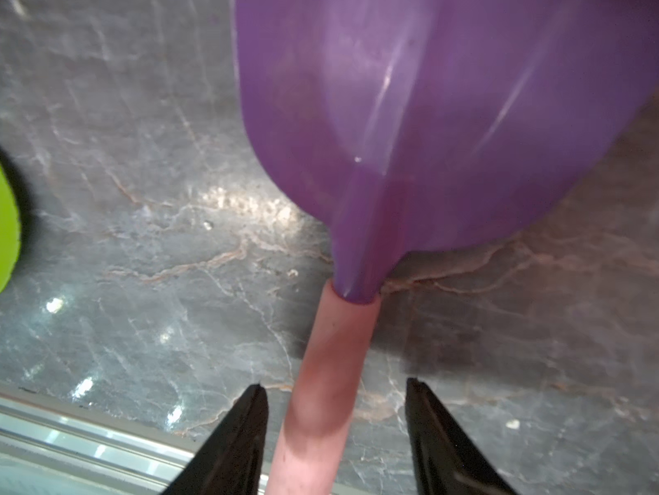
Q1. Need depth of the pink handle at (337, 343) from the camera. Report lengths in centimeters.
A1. It's roughly 8.0 cm from the lens.

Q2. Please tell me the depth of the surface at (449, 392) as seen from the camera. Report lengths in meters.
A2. That's 0.106 m.

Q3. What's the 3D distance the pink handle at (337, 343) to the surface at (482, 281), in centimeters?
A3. It's about 4.7 cm.

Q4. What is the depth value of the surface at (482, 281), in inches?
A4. The surface at (482, 281) sits about 3.3 in away.

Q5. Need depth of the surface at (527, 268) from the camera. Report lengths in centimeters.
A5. The surface at (527, 268) sits about 7.9 cm away.

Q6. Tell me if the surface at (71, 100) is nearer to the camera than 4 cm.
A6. No.

